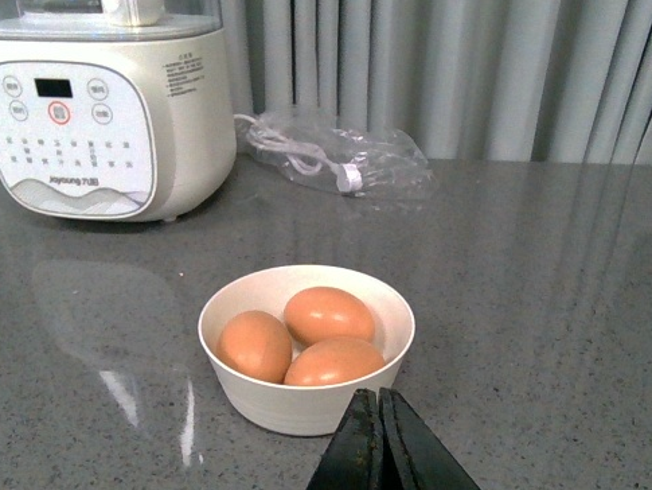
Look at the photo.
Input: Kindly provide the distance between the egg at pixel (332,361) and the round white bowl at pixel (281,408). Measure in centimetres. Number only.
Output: 3.4
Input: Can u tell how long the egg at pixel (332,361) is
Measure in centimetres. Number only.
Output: 4.9
